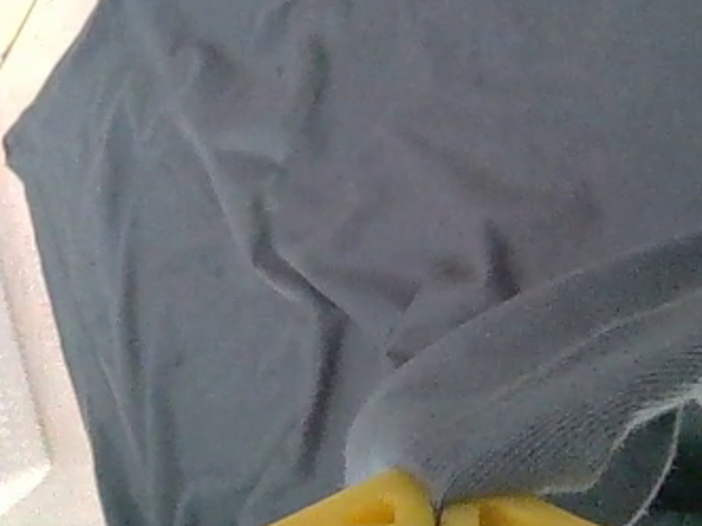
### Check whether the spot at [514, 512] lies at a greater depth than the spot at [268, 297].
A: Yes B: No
B

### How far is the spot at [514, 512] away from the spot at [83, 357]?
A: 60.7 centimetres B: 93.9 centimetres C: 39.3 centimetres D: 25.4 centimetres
A

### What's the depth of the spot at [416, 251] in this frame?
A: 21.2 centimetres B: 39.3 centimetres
B

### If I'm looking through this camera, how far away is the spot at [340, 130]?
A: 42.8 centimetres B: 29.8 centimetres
A

